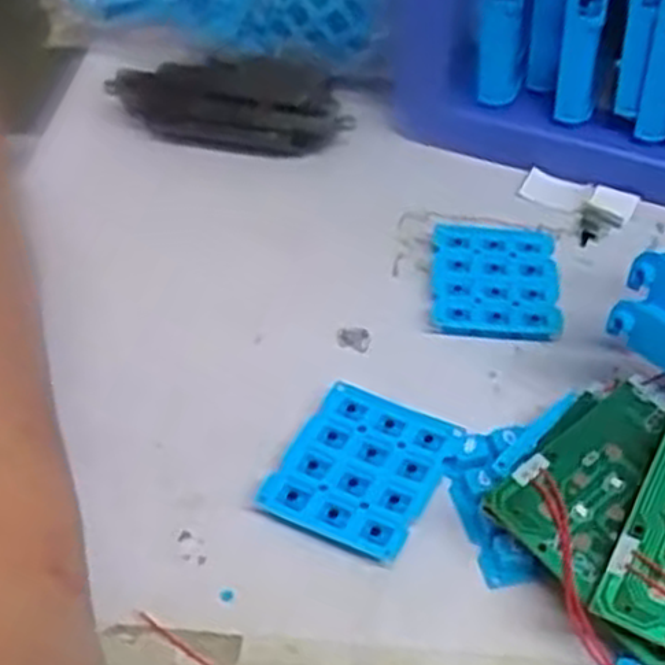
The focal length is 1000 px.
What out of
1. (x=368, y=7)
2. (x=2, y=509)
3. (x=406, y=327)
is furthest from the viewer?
(x=368, y=7)

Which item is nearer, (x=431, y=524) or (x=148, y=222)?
(x=431, y=524)

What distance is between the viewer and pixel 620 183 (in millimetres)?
449

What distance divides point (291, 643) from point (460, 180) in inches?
9.62

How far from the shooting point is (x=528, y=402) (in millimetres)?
367

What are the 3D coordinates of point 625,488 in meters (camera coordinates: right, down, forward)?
(0.091, 0.049, 0.302)

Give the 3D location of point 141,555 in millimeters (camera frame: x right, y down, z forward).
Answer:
(-59, 70, 315)

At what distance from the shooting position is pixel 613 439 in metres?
0.31

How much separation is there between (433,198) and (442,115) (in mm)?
41

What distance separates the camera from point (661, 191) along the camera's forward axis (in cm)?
44.4

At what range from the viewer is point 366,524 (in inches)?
12.51

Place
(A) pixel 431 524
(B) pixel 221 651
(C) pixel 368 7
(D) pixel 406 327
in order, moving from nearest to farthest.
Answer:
(B) pixel 221 651 < (A) pixel 431 524 < (D) pixel 406 327 < (C) pixel 368 7

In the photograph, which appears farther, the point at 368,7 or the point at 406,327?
the point at 368,7

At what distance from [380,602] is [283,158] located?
0.22 m

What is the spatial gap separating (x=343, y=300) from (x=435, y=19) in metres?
0.14

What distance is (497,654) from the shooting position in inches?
11.61

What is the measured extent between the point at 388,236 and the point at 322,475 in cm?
13.4

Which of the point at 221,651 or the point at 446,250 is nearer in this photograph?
the point at 221,651

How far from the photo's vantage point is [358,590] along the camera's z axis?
31.3 centimetres

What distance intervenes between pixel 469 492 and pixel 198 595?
0.09 meters

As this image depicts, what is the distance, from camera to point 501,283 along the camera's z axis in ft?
1.31

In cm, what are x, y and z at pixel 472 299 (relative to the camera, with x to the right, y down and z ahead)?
(5.5, -1.3, 39.2)

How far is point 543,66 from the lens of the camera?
450 millimetres
